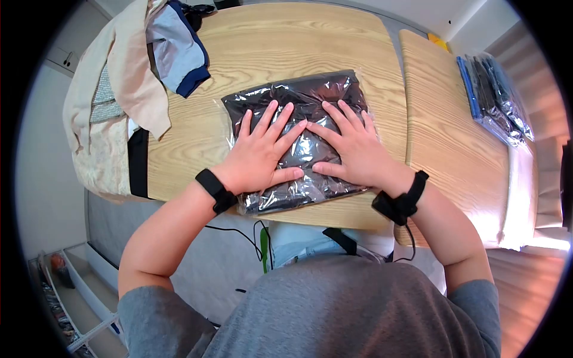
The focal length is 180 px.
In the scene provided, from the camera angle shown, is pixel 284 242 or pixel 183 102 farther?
pixel 284 242

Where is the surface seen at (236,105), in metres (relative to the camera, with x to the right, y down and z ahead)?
(-0.103, -0.137, 0.281)

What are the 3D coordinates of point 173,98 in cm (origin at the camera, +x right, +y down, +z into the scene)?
(-29.2, -20.9, 32.8)

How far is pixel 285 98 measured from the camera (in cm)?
28.0

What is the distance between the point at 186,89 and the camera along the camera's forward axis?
31.6 cm

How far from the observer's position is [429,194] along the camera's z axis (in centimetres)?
20.8

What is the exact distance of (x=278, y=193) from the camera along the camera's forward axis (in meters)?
0.287

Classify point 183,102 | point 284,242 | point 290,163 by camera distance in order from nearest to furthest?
point 290,163
point 183,102
point 284,242

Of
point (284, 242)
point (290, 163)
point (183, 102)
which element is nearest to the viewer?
point (290, 163)

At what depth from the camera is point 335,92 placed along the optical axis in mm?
283

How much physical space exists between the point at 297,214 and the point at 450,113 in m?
0.426

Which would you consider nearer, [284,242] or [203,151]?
[203,151]

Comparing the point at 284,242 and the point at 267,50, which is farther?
the point at 284,242

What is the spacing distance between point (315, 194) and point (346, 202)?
6.8cm

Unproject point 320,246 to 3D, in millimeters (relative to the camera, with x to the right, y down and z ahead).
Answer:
(62, 154, 451)

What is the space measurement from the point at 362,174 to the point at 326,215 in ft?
0.326

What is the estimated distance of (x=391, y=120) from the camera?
0.313 m

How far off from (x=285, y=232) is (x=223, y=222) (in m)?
0.693

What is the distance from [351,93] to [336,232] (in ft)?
1.110

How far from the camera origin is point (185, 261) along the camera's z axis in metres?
1.078

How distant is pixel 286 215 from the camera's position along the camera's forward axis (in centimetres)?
31.8

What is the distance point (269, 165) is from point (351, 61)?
0.940 feet

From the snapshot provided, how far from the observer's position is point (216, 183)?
0.737ft
